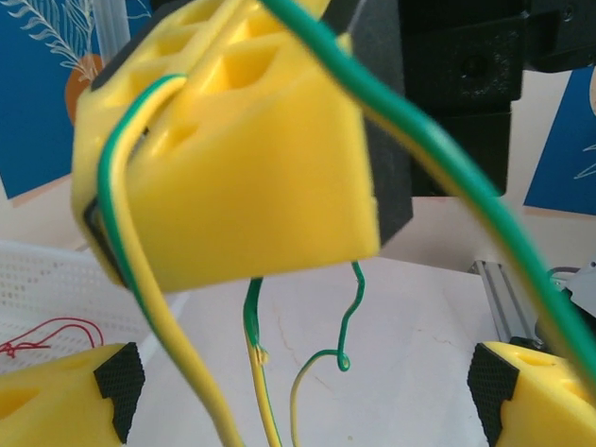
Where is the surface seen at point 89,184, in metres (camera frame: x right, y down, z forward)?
(-0.028, -0.005, 0.050)

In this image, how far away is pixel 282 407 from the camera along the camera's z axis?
0.41m

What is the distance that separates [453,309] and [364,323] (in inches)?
5.98

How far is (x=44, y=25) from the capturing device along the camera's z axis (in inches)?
22.21

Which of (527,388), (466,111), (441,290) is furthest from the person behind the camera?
(441,290)

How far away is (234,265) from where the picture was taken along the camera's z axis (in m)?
0.05

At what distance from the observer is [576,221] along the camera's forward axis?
2.084 feet

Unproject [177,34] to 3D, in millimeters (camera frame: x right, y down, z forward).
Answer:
(-25, -39, 77)

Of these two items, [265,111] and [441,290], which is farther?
[441,290]

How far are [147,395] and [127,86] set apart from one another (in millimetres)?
435

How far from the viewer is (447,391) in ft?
1.45

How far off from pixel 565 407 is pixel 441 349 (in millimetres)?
489

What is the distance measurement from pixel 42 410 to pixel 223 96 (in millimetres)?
60

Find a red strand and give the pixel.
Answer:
(53, 334)

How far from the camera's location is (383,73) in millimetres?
61

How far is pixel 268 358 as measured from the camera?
468mm

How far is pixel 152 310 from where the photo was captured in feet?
0.15

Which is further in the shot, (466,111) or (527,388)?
(466,111)
